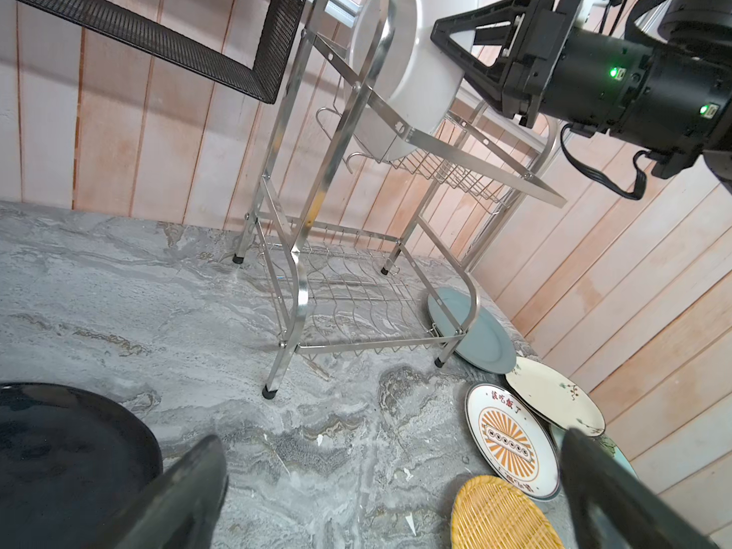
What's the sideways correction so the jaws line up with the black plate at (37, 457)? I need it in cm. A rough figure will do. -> It comes to 28 cm to the left.
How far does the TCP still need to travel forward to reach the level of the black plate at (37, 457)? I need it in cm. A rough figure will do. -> 11 cm or so.
